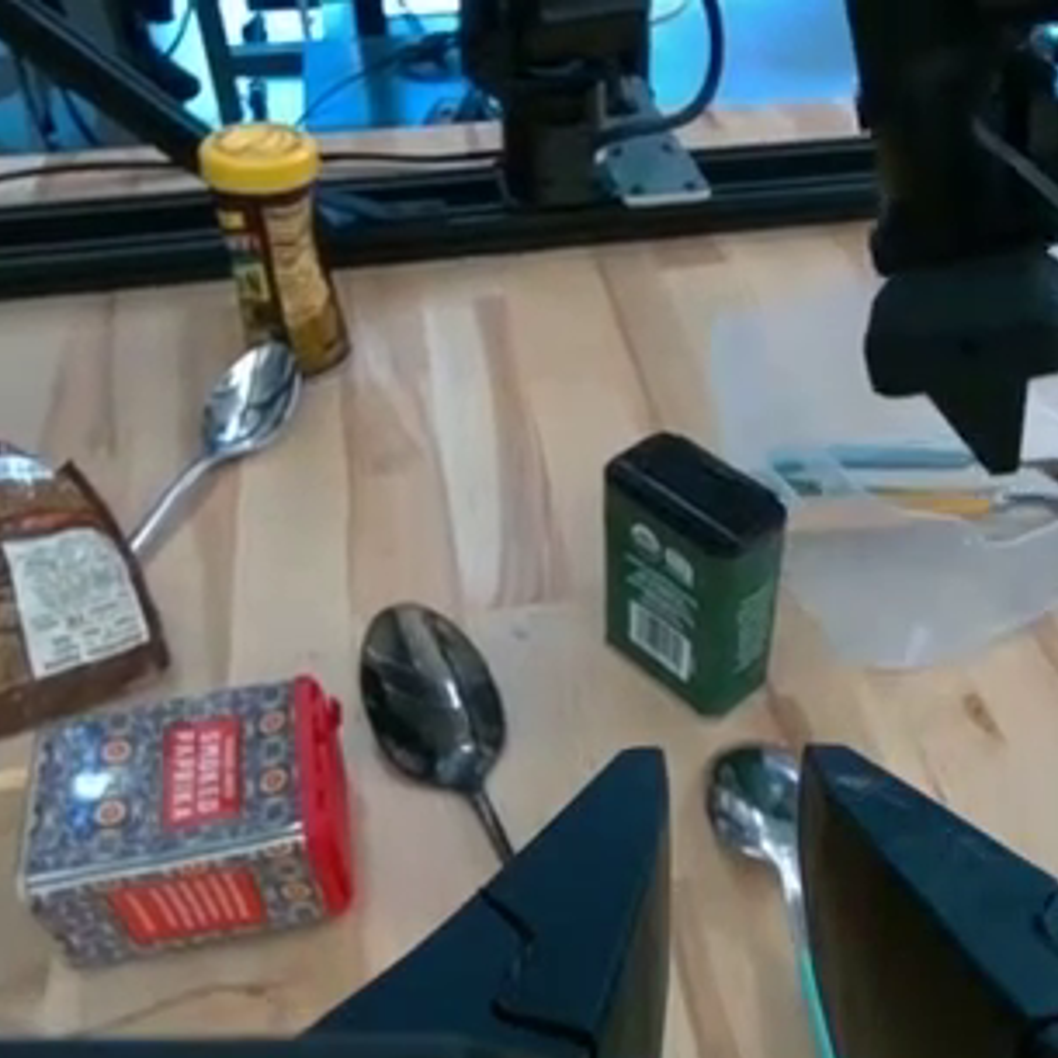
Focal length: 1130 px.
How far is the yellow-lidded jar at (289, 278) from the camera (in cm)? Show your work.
Physical size ≈ 10.9 cm
Edges: (251, 127), (313, 373)
Size in the image = sqrt((313 - 251)^2 + (373 - 127)^2) = 254 px
Depth = focal length * physical size / size in the image = 1130 * 10.9 / 254 = 48.5 cm
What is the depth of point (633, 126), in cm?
64.9
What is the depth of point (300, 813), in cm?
31.0
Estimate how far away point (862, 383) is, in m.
0.546
